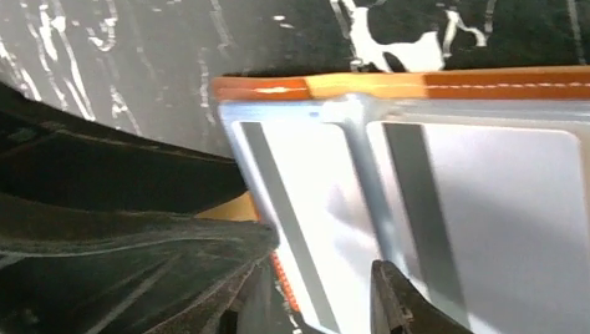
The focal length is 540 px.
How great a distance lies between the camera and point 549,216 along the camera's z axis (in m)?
0.11

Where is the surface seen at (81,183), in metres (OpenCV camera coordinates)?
(-0.072, 0.006, 0.192)

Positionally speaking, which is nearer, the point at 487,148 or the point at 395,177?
the point at 487,148

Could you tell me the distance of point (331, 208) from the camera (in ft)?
0.54

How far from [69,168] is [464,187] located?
13.2cm

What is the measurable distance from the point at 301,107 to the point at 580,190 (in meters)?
0.08

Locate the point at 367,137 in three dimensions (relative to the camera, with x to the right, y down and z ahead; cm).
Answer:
(1.9, -0.7, 13.7)

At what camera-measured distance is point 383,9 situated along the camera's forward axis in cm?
12.9

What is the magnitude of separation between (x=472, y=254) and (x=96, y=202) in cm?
13.4

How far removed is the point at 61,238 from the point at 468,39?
0.11 meters

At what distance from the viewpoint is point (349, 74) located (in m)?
0.14

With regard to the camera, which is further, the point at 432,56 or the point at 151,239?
the point at 151,239

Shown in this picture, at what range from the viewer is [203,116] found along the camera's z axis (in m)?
0.23

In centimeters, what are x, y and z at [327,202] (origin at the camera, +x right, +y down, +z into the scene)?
(1.0, 1.1, 16.6)

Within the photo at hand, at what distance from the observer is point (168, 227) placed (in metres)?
0.17

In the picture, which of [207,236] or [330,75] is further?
[207,236]

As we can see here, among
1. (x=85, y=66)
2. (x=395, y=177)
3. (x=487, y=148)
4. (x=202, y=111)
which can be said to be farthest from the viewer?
(x=85, y=66)

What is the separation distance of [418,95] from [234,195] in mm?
110

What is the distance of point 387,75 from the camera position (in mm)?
134

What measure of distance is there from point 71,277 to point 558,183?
0.429ft

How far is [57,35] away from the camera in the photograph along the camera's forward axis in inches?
12.16

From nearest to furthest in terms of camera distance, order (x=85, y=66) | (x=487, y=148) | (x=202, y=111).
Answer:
1. (x=487, y=148)
2. (x=202, y=111)
3. (x=85, y=66)

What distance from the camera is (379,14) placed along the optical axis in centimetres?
13.0
